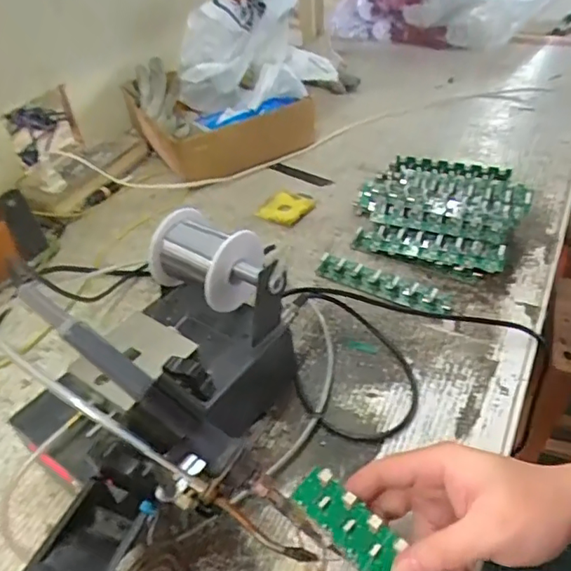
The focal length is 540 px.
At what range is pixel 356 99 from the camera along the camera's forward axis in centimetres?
82.3

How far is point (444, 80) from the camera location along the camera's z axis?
2.708ft

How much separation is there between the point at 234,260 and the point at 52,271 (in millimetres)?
273

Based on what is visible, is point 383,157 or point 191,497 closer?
point 191,497

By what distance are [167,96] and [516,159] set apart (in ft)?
1.582

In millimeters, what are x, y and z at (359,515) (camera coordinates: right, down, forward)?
(45, 141, 327)

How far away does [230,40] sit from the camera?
71.2 centimetres

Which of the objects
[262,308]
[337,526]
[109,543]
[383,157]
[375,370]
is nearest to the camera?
[109,543]

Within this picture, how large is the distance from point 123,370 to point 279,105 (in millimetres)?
534

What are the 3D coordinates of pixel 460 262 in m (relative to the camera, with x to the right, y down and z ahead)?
(0.172, -0.023, 0.526)

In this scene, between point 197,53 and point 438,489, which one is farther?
point 197,53

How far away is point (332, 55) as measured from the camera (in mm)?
873

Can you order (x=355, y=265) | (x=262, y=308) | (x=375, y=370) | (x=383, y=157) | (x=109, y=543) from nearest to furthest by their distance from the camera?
(x=109, y=543) → (x=262, y=308) → (x=375, y=370) → (x=355, y=265) → (x=383, y=157)

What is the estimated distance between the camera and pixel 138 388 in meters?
0.270

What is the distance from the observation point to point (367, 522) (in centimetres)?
32.4

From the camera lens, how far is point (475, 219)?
20.39 inches

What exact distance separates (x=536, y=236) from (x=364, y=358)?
24.8 cm

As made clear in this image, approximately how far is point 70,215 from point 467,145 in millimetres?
517

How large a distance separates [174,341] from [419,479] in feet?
0.610

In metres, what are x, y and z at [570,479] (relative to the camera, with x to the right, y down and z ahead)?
(0.174, 0.118, 0.327)

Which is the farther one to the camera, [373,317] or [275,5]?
[275,5]

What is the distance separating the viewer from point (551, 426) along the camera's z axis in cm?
104.9

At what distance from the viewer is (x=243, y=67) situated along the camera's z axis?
760 millimetres
